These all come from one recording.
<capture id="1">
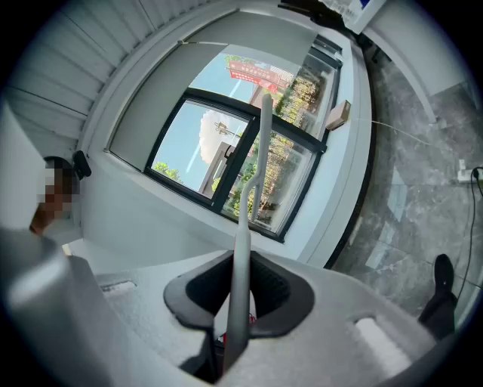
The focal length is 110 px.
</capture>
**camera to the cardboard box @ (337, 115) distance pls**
639 millimeters

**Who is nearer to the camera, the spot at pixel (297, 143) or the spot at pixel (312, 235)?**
the spot at pixel (312, 235)

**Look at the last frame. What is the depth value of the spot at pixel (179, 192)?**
838 millimeters

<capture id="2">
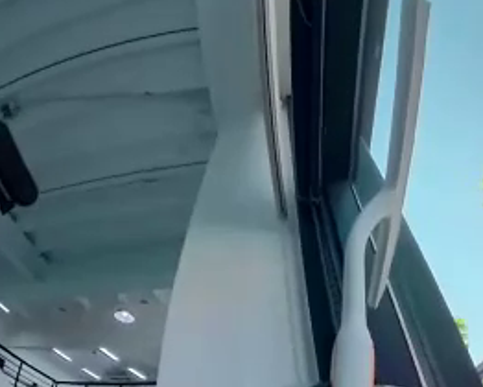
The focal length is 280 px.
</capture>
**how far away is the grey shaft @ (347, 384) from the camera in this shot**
80 millimeters

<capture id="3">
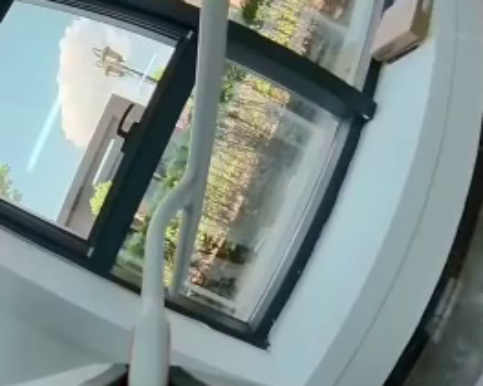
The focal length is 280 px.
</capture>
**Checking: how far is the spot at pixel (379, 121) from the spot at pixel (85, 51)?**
1003 millimeters

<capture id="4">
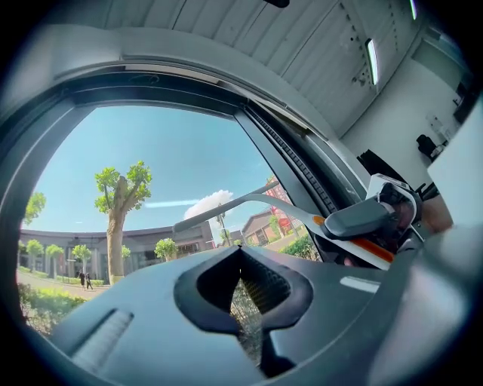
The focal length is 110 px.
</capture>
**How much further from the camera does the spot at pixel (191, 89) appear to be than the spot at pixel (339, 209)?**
112 millimeters

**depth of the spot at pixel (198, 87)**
317 millimeters

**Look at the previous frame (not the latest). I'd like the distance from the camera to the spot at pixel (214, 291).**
955 millimeters

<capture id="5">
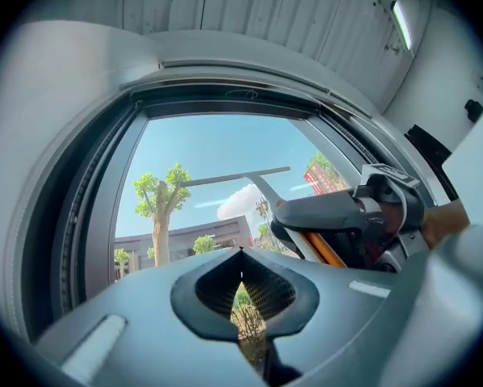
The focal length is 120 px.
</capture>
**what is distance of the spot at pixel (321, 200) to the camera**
95 millimeters

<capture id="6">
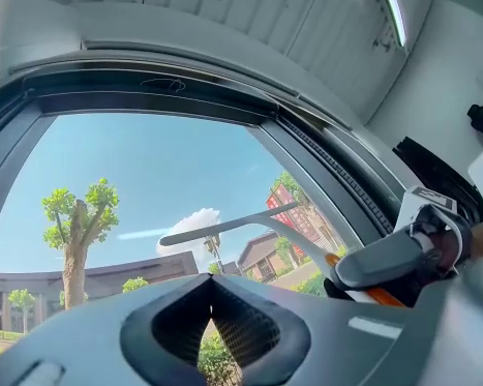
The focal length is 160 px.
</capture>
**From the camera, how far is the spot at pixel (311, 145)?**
456 millimeters

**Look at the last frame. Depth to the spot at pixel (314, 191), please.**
454 millimeters

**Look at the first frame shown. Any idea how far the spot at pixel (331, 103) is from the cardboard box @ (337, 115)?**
387 millimeters

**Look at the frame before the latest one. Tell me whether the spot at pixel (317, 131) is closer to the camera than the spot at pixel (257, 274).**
no

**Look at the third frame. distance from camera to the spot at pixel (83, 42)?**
807 millimeters

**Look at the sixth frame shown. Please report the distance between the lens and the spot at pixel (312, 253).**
128 millimeters

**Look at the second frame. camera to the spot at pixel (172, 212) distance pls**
1854 millimeters

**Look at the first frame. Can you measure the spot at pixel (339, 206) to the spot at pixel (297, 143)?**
618 millimeters

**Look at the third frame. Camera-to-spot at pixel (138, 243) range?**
861 millimeters

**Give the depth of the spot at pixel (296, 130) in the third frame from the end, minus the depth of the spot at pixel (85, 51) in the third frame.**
750 millimeters

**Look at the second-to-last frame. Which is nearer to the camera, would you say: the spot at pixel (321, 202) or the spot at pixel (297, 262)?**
the spot at pixel (297, 262)

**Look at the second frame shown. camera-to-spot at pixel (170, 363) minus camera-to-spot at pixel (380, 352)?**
131 millimeters

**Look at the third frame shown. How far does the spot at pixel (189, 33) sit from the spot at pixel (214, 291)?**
878 millimeters

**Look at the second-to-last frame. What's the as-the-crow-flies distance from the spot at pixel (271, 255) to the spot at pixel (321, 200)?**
62 millimeters

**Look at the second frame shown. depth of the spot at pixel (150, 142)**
1595 millimeters

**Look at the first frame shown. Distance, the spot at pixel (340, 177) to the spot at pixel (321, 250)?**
490 millimeters

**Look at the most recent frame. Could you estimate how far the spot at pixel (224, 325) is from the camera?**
82 millimeters

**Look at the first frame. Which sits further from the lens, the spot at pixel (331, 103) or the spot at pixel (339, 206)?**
the spot at pixel (331, 103)

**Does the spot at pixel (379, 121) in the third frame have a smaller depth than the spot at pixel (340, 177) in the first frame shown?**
no

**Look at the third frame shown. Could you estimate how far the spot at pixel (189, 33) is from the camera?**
833 millimeters

